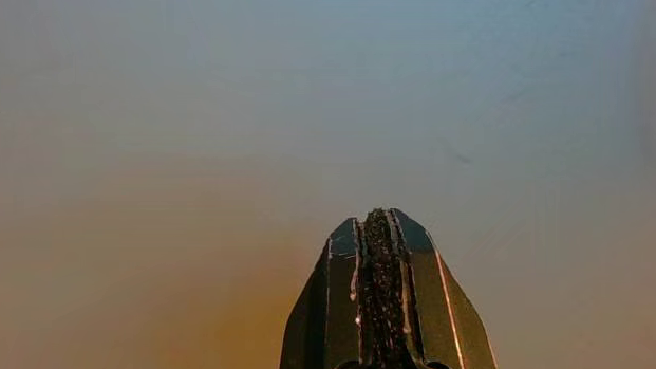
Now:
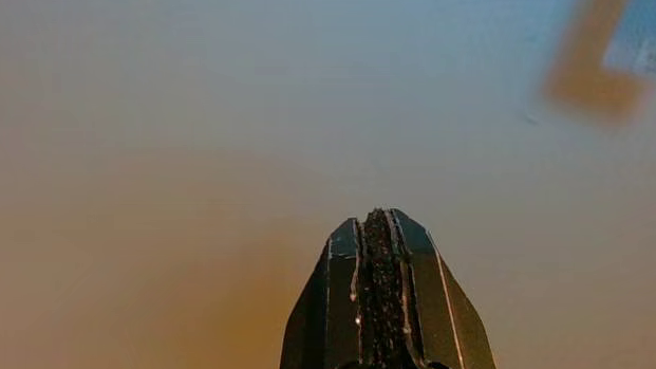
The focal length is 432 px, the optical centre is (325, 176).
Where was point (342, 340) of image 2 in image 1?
on the gripper
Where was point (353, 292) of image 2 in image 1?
on the gripper
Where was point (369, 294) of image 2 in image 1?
on the gripper
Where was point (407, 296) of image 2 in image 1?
on the gripper
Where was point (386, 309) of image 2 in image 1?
on the gripper
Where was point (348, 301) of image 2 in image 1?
on the gripper
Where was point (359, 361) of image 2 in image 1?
on the gripper
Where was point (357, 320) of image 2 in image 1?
on the gripper
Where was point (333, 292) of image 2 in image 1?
on the gripper
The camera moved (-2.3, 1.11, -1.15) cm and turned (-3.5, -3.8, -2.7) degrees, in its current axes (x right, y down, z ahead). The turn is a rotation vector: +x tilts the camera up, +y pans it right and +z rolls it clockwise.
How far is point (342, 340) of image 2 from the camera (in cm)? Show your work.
In image 1: it moves with the camera, so can't triangulate
Depth by eye ~ 6.6 cm
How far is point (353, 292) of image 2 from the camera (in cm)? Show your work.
In image 1: it moves with the camera, so can't triangulate
Depth by eye ~ 7.3 cm
